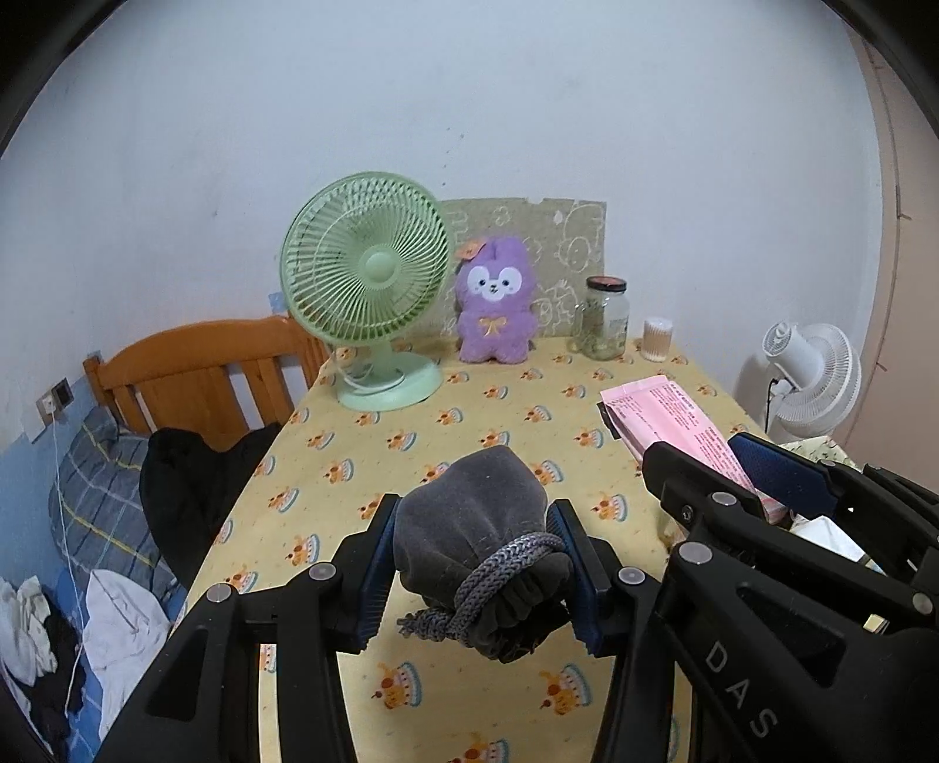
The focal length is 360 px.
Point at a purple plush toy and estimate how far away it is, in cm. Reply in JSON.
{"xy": [497, 324], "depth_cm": 58.1}
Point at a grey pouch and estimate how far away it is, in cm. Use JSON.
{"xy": [487, 504], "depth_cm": 9.5}
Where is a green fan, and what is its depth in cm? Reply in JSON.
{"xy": [363, 255], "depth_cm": 35.7}
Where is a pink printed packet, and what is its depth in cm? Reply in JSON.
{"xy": [653, 409], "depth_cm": 13.7}
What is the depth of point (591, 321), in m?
0.580
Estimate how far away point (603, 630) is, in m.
0.061
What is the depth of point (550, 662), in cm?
20.8
